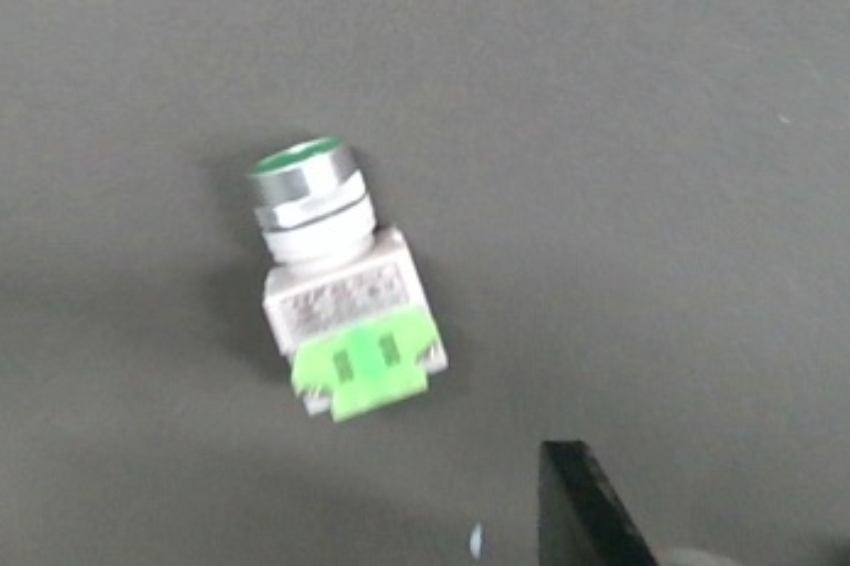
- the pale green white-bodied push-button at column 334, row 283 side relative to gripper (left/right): right
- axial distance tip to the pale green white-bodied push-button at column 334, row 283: 0.06 meters
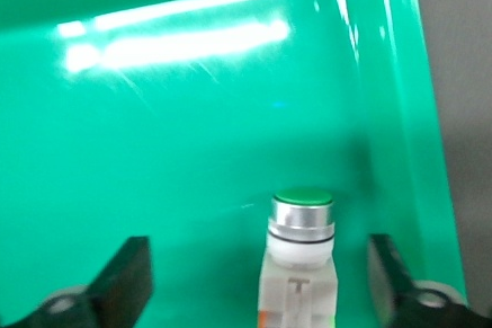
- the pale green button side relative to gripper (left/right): right
